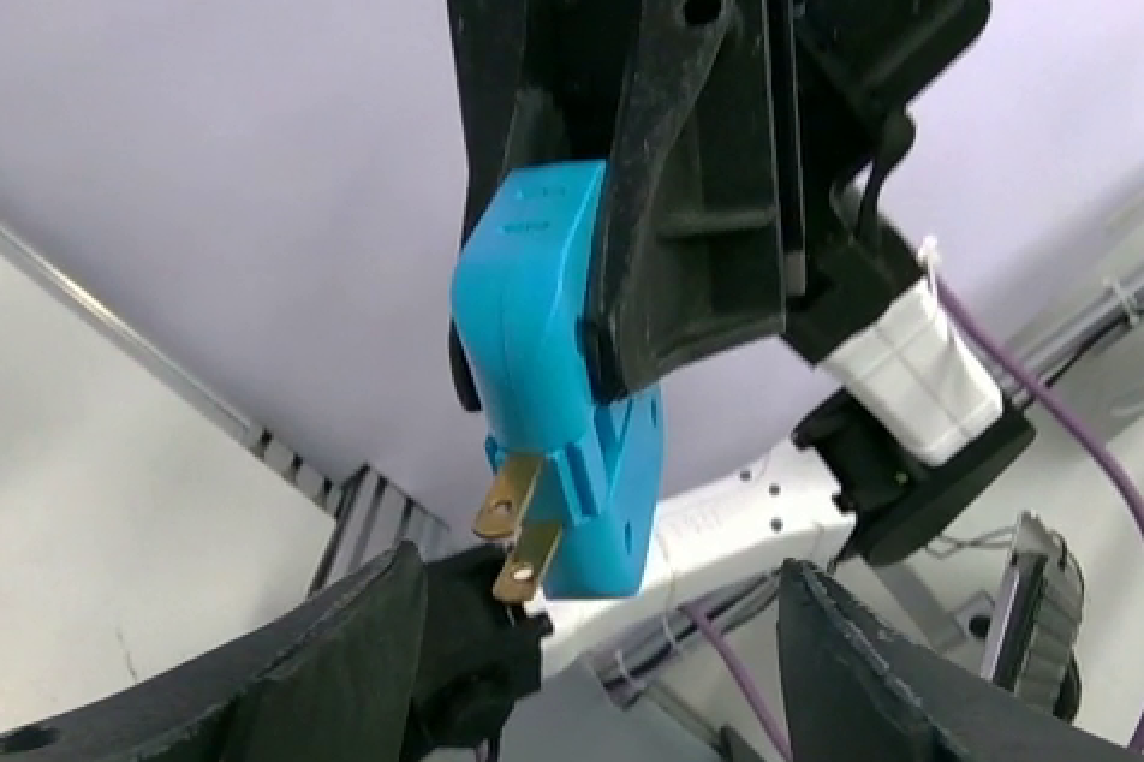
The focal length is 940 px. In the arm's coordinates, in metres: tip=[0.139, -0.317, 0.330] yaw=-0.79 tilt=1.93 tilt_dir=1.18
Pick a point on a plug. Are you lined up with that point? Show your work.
Plug: at (556, 395)
Where the gripper would land if lowered vertically: (598, 574)
Error right in the picture ≈ -0.027 m
Error up in the picture ≈ -0.010 m (as if seen from straight overhead; perspective puts the point's pixel above the landing spot)
Picture right, in the arm's axes = (cos(yaw), sin(yaw)) = (cos(-0.79), sin(-0.79)) = (0.704, -0.710)
Picture up, in the arm's axes = (-sin(yaw), cos(yaw)) = (0.710, 0.704)
Move = error right · picture right + error up · picture up = -0.027 · (0.704, -0.710) + (-0.010) · (0.710, 0.704) = (-0.026, 0.012) m
Target = tip + move = (0.139, -0.317) + (-0.026, 0.012) = (0.113, -0.305) m
Length of the move = √((-0.026)² + 0.012²) = 0.029 m
Lined up (within 0.02 m)? 0.029 ≥ 0.02, so no
